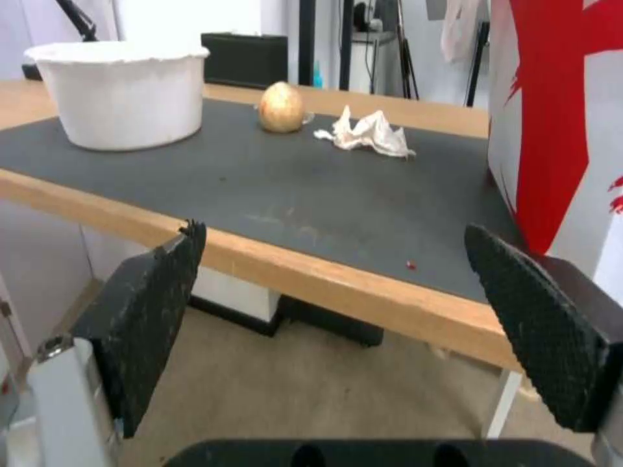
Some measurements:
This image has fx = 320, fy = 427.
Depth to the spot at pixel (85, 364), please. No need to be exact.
Depth: 68 millimetres.
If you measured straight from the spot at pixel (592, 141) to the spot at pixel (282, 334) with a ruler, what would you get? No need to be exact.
That's roughly 1158 millimetres.
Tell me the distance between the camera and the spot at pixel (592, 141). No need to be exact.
Roughly 188 millimetres.
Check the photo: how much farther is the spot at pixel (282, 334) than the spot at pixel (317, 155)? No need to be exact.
About 798 millimetres.
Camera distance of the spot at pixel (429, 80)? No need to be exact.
It's about 2746 millimetres away.
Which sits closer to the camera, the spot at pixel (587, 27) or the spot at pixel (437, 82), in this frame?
That would be the spot at pixel (587, 27).
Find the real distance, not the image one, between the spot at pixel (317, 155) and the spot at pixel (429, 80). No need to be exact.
2664 millimetres or so.
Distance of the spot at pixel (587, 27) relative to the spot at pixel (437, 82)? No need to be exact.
Roughly 2849 millimetres.
